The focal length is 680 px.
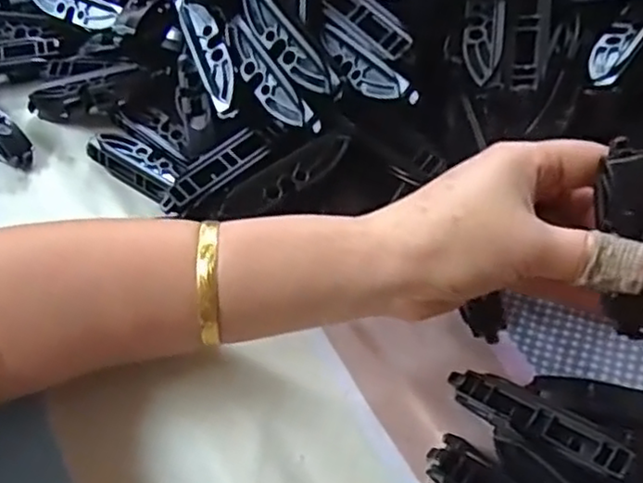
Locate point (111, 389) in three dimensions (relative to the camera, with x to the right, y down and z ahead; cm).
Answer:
(-9.5, 6.7, 29.2)

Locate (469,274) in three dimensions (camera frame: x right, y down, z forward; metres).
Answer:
(0.055, 0.014, 0.271)

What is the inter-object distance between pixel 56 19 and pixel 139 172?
131mm

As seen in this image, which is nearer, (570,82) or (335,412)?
(335,412)

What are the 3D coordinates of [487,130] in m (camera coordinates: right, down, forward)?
(0.082, -0.055, 0.369)

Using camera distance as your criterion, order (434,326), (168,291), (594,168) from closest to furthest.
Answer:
(168,291), (594,168), (434,326)

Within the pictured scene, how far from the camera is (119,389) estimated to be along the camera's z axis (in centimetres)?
29.3

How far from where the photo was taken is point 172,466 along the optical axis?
0.288 m

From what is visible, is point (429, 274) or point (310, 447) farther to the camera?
point (310, 447)

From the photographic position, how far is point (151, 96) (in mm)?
381

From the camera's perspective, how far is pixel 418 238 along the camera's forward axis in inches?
10.45

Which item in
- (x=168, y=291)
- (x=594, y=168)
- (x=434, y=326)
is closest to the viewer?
(x=168, y=291)

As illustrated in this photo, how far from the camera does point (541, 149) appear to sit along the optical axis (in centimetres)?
30.0

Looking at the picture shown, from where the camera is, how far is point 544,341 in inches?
14.06

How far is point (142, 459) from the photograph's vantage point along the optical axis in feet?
0.936

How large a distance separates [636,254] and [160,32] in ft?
0.898

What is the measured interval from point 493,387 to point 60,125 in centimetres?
27.4

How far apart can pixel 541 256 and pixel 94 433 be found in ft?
0.654

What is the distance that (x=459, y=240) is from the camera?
26.6 centimetres

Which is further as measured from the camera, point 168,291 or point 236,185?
point 236,185

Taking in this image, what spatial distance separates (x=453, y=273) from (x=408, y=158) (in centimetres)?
9.6

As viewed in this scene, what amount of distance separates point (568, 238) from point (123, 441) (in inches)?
7.89

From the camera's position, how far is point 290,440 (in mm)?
307
